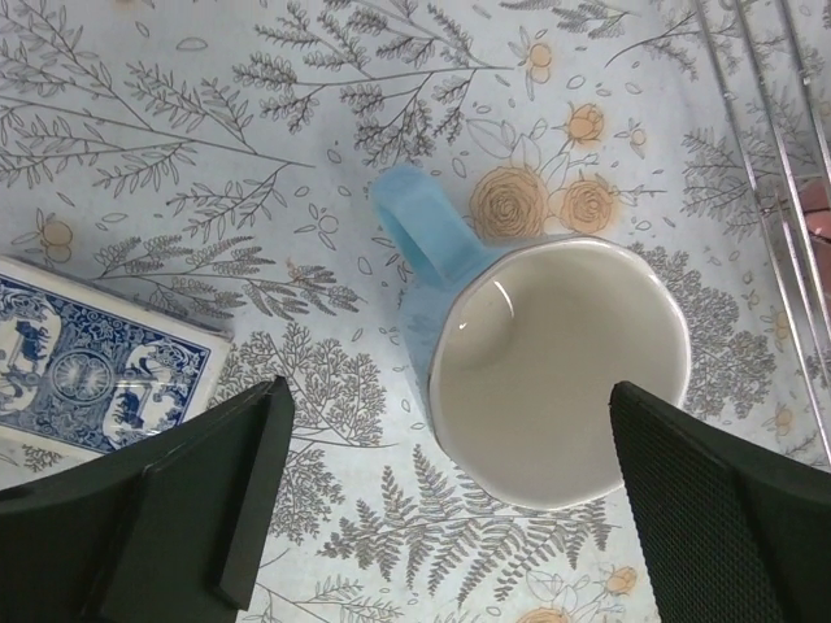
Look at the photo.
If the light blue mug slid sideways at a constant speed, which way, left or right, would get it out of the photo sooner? right
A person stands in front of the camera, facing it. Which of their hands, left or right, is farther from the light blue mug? right
